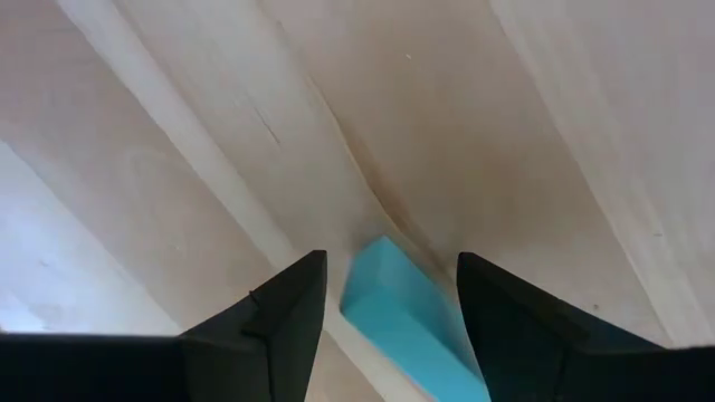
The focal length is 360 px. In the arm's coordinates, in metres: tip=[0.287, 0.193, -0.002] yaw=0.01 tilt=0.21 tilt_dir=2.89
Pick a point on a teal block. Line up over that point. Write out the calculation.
Teal block: at (404, 318)
Going straight down, the gripper lands at: (394, 267)
Error right in the picture: about 0.006 m
Error up in the picture: about -0.004 m
Picture right, in the arm's axes = (cos(yaw), sin(yaw)) = (cos(0.01), sin(0.01)) = (1.000, 0.010)
Picture up, in the arm's axes = (-sin(yaw), cos(yaw)) = (-0.010, 1.000)
Move = error right * picture right + error up * picture up = 0.006 * (1.000, 0.010) + (-0.004) * (-0.010, 1.000) = (0.006, -0.004) m
Target = tip + move = (0.287, 0.193) + (0.006, -0.004) = (0.293, 0.189) m
Distance to move = sqrt(0.006^2 + (-0.004)^2) = 0.007 m
Lined up to begin with (within 0.02 m)? 0.007 < 0.02, so yes
